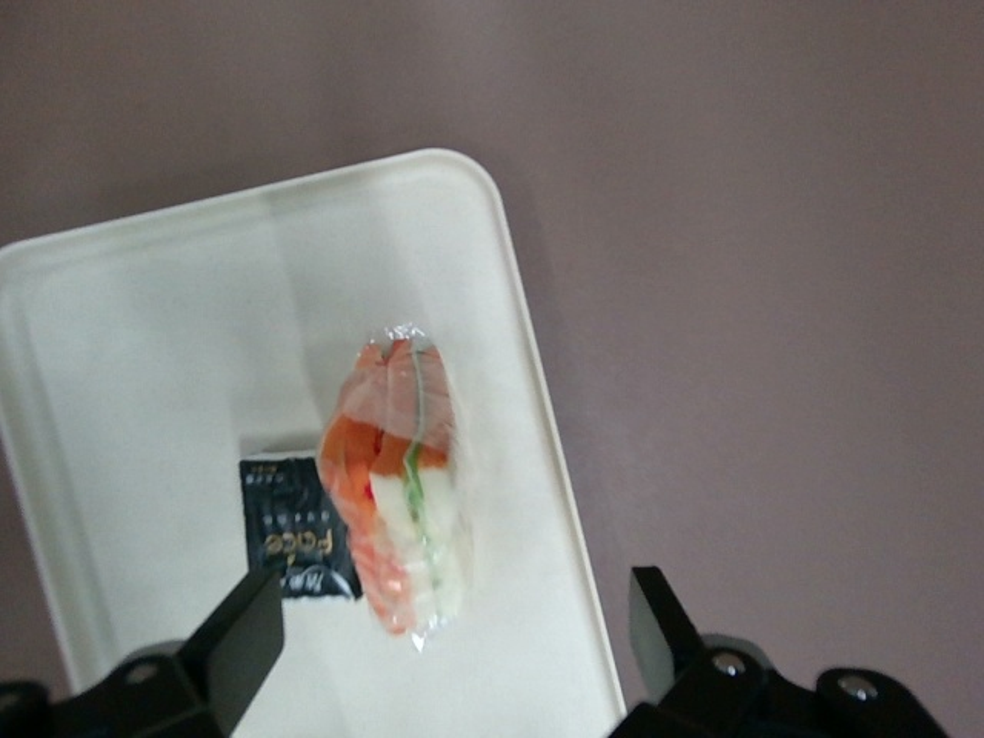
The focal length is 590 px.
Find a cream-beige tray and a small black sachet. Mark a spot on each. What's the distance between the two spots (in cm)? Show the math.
Cream-beige tray: at (156, 352), depth ≈ 29.8 cm
Small black sachet: at (291, 535), depth ≈ 27.9 cm
Offset in the image plane ≈ 11.5 cm
Depth offset = 29.8 − 27.9 = 1.9 cm
Total distance = √(offset in the image plane² + depth offset²) = √(11.5² + 1.9²) = 11.7 cm
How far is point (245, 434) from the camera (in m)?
0.302
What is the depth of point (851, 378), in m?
0.328
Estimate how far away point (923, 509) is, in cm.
33.3
